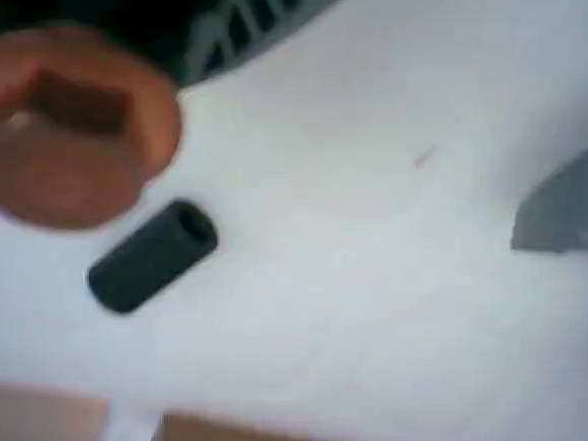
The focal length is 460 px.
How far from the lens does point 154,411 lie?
0.228 meters

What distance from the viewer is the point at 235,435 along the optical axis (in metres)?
0.218

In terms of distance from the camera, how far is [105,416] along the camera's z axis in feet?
0.744

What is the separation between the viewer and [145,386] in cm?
23.6

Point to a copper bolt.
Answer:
(70, 130)
